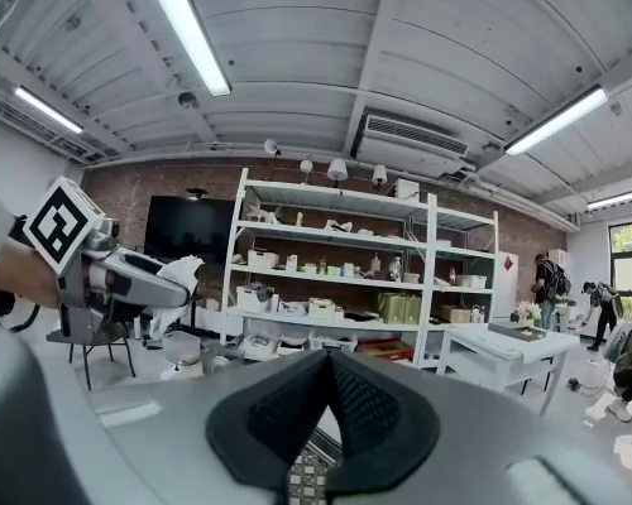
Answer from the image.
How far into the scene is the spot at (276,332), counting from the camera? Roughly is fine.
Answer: 223 centimetres
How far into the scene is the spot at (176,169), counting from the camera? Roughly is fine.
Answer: 256 centimetres
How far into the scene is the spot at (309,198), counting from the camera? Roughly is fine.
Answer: 210 centimetres
